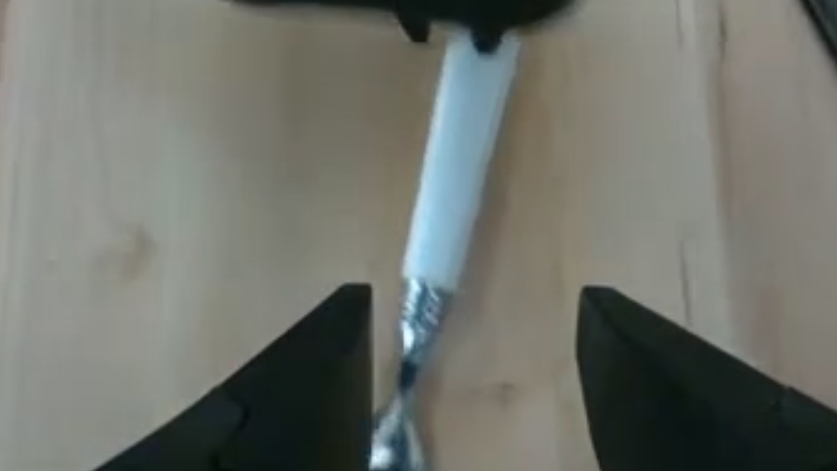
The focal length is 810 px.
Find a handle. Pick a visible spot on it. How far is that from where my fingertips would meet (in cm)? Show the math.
Where the fingertips would meet: at (480, 319), depth ≈ 11.0 cm
Handle: at (479, 73), depth ≈ 19.6 cm
Ahead = object depth - fingertip depth = 19.6 - 11.0 = 8.6 cm
Right of the fingertips ≈ 0.8 cm
Down from the fingertips ≈ -4.5 cm
Total distance = √(ahead² + right² + down²) = √(8.6² + 0.8² + (-4.5)²) = 9.7 cm
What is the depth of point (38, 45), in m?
0.19
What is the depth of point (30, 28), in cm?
19.1
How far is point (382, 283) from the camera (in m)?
0.19
